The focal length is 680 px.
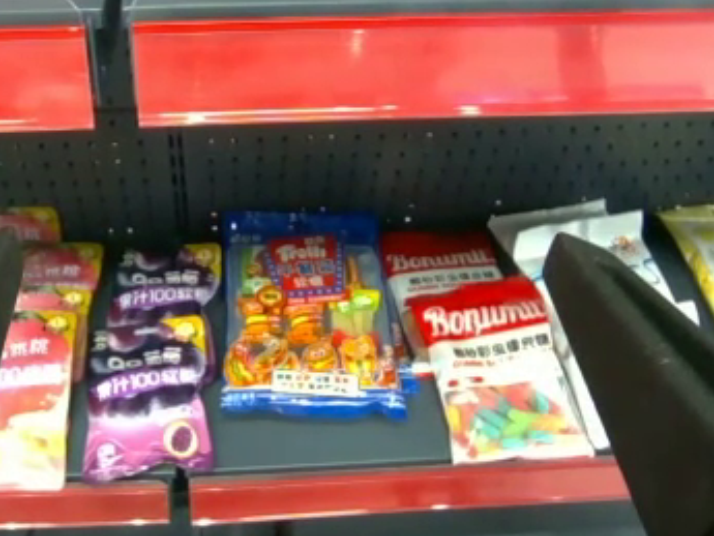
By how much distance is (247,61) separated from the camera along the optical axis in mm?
263

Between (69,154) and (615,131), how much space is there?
1.830 ft

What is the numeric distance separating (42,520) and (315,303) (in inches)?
12.41

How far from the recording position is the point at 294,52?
266 mm

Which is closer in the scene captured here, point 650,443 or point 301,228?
point 650,443

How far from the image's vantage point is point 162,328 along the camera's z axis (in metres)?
0.63

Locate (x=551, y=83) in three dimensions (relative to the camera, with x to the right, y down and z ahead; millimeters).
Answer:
(77, -75, 294)

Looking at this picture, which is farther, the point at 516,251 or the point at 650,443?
the point at 516,251

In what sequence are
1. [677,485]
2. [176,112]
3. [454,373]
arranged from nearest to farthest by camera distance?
[677,485]
[176,112]
[454,373]

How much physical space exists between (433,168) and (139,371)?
1.218 feet

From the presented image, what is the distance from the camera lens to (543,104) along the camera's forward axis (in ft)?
0.97

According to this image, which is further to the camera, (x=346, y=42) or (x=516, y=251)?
(x=516, y=251)

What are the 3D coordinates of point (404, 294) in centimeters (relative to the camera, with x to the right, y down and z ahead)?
(4.5, 2.8, 68.7)

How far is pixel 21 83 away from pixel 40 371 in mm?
386

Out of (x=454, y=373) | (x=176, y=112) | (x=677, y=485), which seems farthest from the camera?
(x=454, y=373)

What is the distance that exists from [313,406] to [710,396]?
51.4 centimetres

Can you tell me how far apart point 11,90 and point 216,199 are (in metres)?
0.46

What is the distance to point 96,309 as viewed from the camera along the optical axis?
2.113 ft

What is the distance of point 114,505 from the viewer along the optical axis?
1.780 ft

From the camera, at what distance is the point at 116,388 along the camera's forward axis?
0.58m

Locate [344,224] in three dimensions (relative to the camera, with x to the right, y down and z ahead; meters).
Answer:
(-0.015, -0.045, 0.725)

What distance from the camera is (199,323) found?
2.089 feet

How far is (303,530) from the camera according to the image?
904 mm
